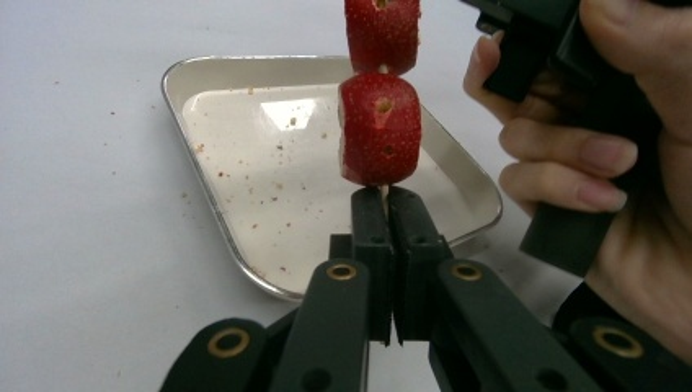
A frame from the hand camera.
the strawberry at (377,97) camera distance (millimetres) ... 83
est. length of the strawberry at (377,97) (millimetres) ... 28
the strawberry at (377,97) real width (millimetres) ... 19
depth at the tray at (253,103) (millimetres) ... 206
